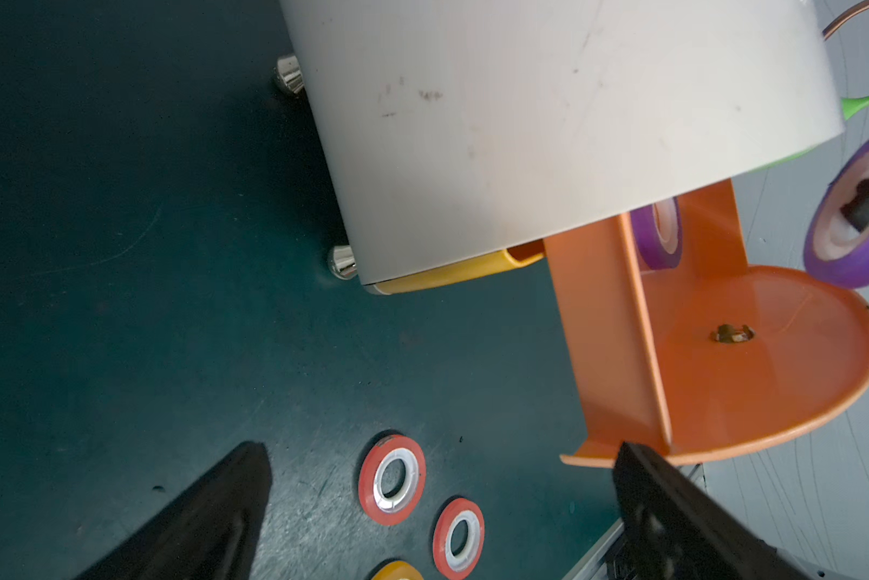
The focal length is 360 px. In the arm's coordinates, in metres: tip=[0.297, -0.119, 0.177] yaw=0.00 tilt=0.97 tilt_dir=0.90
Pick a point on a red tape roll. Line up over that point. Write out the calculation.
Red tape roll: at (390, 509)
Spot straight below the gripper: (258, 403)
Offset right in the image ≈ 0.095 m
Offset up in the image ≈ -0.074 m
Image right, in the arm's axes = (cos(yaw), sin(yaw)) = (cos(0.00), sin(0.00)) = (1.000, 0.000)
Image up, in the arm's axes = (-sin(yaw), cos(yaw)) = (0.000, 1.000)
Move = offset right × image right + offset up × image up = 0.095 × (1.000, 0.000) + (-0.074) × (0.000, 1.000) = (0.095, -0.074) m
New position = tip + move = (0.297, -0.119) + (0.095, -0.074) = (0.392, -0.193) m
Distance to move = √(0.095² + (-0.074)²) = 0.120 m
Already lined up (within 0.02 m)? 0.120 ≥ 0.02, so no
